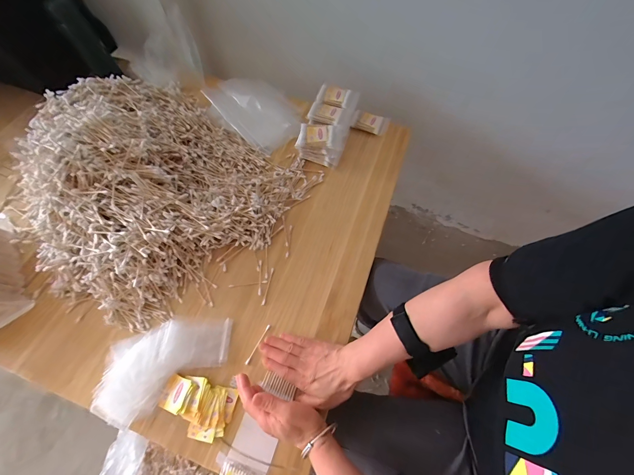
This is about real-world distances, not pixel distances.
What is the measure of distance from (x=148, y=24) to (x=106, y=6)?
0.147 metres

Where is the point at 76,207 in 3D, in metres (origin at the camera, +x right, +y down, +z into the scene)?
(-0.401, -0.050, 0.461)

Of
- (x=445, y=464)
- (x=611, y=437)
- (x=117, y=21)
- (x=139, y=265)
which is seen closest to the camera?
(x=611, y=437)

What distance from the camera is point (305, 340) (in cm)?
44.7

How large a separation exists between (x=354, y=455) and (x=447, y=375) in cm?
19.6

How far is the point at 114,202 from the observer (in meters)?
0.468

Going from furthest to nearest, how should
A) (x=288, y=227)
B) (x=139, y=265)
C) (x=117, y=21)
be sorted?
(x=117, y=21), (x=288, y=227), (x=139, y=265)

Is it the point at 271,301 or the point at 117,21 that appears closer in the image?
the point at 271,301

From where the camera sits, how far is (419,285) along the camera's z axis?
0.468 metres

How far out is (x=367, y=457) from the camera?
0.394 meters

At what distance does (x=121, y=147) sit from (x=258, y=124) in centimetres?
25.7

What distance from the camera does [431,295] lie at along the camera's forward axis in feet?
1.088

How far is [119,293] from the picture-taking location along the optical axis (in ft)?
1.494

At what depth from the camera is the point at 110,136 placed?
0.473 metres

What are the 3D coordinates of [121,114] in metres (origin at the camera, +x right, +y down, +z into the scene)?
(-0.378, -0.239, 0.535)

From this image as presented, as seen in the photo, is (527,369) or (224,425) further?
(224,425)

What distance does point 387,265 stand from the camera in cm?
49.5

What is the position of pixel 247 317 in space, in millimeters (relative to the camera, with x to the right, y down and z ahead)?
(-119, 137, 473)

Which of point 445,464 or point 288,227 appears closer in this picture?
point 445,464

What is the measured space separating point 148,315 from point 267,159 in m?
0.371

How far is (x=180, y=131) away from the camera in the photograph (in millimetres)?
574

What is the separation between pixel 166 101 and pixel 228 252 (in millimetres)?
365

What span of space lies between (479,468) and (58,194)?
29.14 inches
